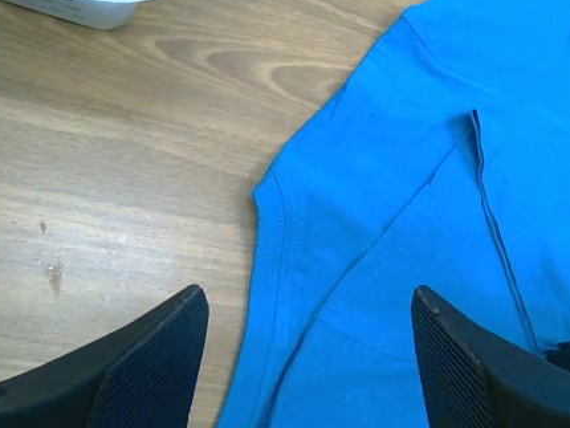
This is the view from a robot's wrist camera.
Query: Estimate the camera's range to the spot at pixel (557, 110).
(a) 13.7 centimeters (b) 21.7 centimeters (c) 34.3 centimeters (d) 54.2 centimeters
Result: c
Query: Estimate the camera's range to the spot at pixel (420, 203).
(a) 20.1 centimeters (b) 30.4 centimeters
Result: b
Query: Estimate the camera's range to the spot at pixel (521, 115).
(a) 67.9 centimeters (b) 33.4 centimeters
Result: b
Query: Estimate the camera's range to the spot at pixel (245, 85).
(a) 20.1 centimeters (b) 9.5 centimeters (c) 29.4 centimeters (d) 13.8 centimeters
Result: c
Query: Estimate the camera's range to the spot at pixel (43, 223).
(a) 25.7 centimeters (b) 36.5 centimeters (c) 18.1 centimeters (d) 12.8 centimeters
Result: a
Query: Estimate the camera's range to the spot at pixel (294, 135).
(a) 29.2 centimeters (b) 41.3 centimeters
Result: a
